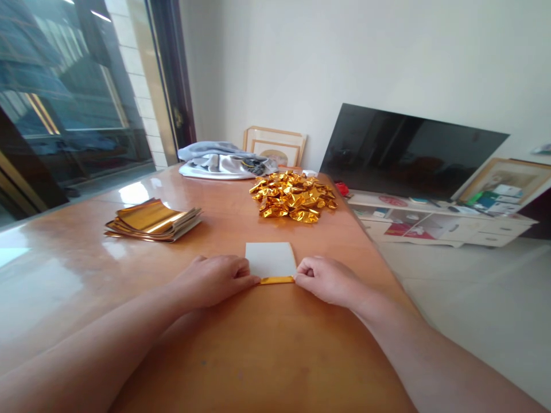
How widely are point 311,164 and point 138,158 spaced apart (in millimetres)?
1399

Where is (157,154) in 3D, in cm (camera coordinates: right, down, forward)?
(-86.4, -50.7, 149.2)

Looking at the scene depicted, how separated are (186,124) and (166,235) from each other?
1.219 m

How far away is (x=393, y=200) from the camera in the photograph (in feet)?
4.942

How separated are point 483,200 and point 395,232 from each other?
3.363 feet

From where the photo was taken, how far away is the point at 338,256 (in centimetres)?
40.1

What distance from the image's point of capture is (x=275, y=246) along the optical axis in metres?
0.421

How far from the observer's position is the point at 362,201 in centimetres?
143.2

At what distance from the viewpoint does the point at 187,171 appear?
2.814 feet

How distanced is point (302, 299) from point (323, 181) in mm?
909

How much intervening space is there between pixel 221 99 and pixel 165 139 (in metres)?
0.543

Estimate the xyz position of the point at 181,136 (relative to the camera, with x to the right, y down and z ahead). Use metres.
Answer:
(-0.606, -0.610, 1.306)

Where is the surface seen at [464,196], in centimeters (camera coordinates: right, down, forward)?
(184.8, -12.9, 160.0)

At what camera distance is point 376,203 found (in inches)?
56.59

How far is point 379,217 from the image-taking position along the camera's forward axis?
1.501m

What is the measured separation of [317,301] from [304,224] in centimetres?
29.7

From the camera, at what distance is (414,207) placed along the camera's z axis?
4.659ft

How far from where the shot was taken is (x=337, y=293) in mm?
244
